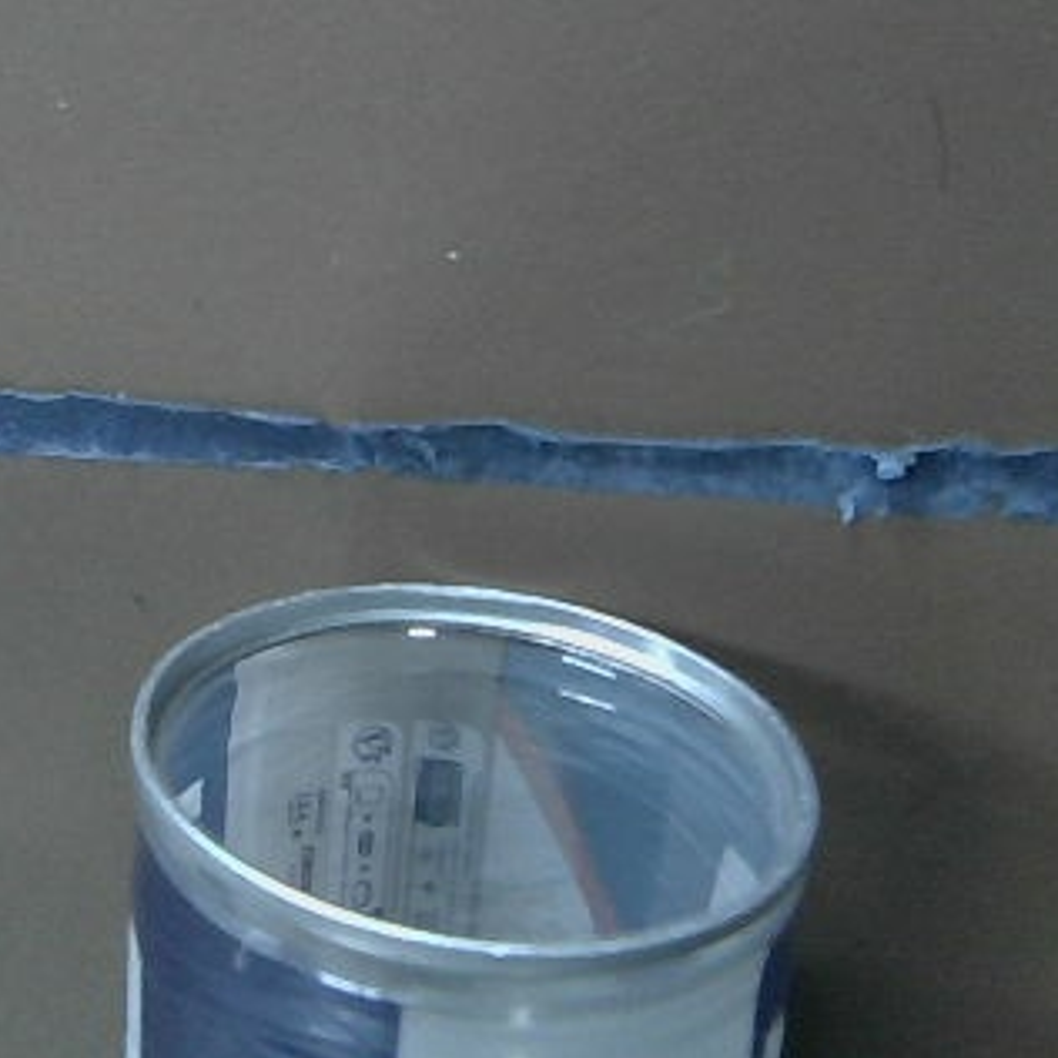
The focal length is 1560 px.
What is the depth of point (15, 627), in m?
0.225
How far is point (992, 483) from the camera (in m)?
0.193
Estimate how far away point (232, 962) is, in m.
0.155
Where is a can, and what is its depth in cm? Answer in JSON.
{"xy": [477, 842], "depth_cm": 20.8}
